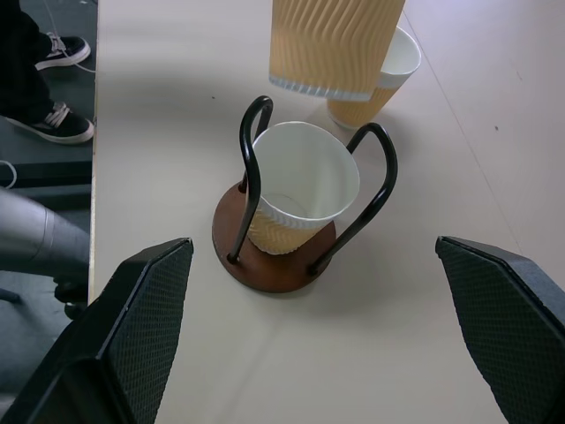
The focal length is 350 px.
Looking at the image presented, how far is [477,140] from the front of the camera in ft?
1.346

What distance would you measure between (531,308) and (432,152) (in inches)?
13.86

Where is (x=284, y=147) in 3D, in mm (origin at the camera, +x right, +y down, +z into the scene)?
(4, -46, 246)

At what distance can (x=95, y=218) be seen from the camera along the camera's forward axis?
270 millimetres

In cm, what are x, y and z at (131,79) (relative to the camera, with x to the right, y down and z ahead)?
(-14.4, -13.0, 33.6)

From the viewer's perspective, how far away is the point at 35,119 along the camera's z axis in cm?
108.0

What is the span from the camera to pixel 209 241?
0.283m

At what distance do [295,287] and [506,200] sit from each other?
268mm

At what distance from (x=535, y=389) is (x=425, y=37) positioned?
521 millimetres

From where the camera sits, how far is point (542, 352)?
0.205 feet

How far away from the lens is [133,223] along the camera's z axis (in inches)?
10.85

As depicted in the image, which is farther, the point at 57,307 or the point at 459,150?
the point at 57,307

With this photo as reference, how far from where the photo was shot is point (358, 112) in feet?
1.140

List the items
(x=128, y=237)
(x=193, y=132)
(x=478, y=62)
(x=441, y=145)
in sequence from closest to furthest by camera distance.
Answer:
1. (x=128, y=237)
2. (x=193, y=132)
3. (x=441, y=145)
4. (x=478, y=62)

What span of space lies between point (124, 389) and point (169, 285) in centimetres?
2.6

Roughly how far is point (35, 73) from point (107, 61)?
0.910 meters

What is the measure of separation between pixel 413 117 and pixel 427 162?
6.2cm

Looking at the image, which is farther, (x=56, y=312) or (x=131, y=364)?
(x=56, y=312)

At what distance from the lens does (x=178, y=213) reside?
0.943 ft

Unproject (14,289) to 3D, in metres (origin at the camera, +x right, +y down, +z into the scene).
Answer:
(-0.728, 0.207, 0.948)

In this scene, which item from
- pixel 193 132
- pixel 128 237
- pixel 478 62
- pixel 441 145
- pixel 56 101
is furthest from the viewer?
pixel 56 101

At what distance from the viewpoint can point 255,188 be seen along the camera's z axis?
0.614 ft
